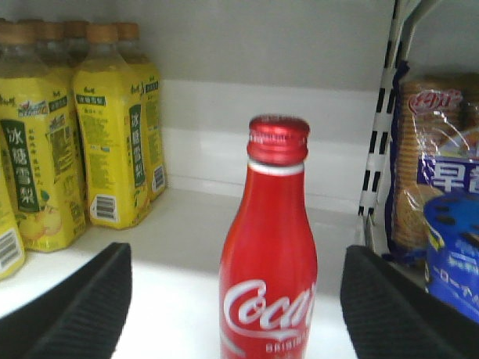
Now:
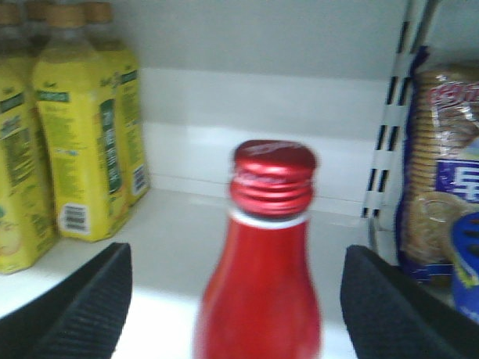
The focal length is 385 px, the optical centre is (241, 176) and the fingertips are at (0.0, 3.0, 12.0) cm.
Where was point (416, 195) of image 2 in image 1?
[402, 188]
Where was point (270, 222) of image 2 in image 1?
[277, 170]
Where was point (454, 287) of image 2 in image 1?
[428, 255]
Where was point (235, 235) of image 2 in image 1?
[251, 181]
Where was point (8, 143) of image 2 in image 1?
[54, 138]
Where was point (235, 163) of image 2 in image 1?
[252, 129]
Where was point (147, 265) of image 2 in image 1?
[167, 249]
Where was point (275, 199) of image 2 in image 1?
[281, 152]
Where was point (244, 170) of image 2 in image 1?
[258, 131]
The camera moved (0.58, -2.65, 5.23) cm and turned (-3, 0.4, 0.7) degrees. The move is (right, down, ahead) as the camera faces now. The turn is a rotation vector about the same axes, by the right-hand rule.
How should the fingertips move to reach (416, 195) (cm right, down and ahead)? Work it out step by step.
In image 1: (402, 188)
Lens distortion: small
With the camera's turn undone = (402, 188) rotated by (3, -0.4, -0.7) degrees = (399, 166)
Shift in y = 166 − 195 = -29 px
Pixels from centre = 166 − 176 = -10 px
Depth = (focal length × move down − pixels from centre × move ahead) / shift = (385 × (-2.65) − (-10) × 5.23) / (-29) = (-1020.25 − (-52.3)) / (-29) = -967.95 / (-29) = 33.4 cm
Right of the camera = (x − centre x) × depth / focal length = (416 − 241) × 33.4 / 385 = 15.2 cm
Down from the camera = (y − centre y) × depth / focal length = (195 − 176) × 33.4 / 385 = 1.6 cm
From the fingertips = (right, down, depth) − fingertips = (15.2, 1.6, 33.4) − (0.0, 3.0, 12.0) = (15.2, -1.4, 21.4) cm
Would closing now pinch that exact spot? no
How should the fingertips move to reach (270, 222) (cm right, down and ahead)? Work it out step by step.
In image 1: (277, 170)
Lens distortion: small
With the camera's turn undone = (277, 170) rotated by (3, -0.4, -0.7) degrees = (274, 149)
Shift in y = 149 − 222 = -73 px
Pixels from centre = 149 − 176 = -27 px
Depth = (focal length × move down − pixels from centre × move ahead) / shift = (385 × (-2.65) − (-27) × 5.23) / (-73) = (-1020.25 − (-141.21)) / (-73) = -879.04 / (-73) = 12.0 cm
Right of the camera = (x − centre x) × depth / focal length = (270 − 241) × 12.0 / 385 = 0.9 cm
Down from the camera = (y − centre y) × depth / focal length = (222 − 176) × 12.0 / 385 = 1.4 cm
From the fingertips = (right, down, depth) − fingertips = (0.9, 1.4, 12.0) − (0.0, 3.0, 12.0) = (0.9, -1.6, 0.0) cm
Would closing now pinch that exact spot? maybe
